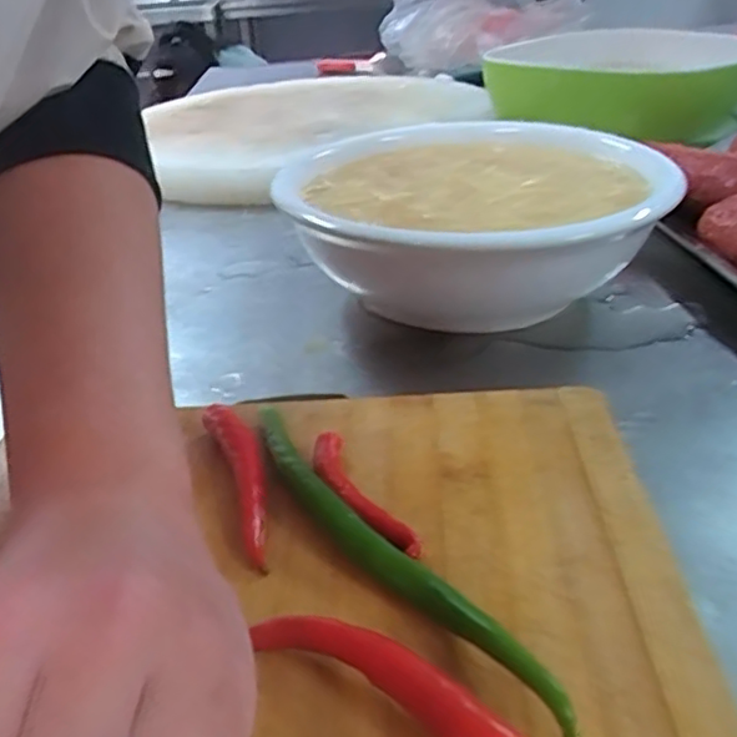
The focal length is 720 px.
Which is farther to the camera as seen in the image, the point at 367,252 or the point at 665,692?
the point at 367,252

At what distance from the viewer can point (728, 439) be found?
32.6 cm

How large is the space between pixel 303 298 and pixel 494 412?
214 mm

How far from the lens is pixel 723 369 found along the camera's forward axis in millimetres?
384

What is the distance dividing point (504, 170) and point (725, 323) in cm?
17.3

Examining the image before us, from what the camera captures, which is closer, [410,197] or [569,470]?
[569,470]

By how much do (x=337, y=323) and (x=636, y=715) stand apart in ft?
1.02

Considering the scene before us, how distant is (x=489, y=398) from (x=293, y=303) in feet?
0.67

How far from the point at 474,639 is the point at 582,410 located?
0.14m

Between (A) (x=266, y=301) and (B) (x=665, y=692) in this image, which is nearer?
(B) (x=665, y=692)

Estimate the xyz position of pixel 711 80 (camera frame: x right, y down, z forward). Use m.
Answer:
(0.271, -0.228, 0.589)

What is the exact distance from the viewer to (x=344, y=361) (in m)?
0.42

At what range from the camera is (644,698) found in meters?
0.19

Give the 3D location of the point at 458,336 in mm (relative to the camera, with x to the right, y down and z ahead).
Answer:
(54, -19, 431)

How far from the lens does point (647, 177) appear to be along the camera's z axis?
0.45m

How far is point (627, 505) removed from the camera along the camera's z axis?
0.26 metres

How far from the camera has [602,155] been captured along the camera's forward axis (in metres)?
0.49

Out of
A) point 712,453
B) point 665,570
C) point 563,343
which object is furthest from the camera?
point 563,343

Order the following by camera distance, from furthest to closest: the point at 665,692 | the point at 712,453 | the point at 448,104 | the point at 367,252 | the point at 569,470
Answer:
the point at 448,104
the point at 367,252
the point at 712,453
the point at 569,470
the point at 665,692

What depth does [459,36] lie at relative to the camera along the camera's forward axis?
116.3 centimetres

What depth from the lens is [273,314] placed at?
480mm

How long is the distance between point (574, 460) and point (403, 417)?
0.251ft

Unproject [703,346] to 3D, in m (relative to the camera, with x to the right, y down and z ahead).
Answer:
(0.190, -0.012, 0.412)
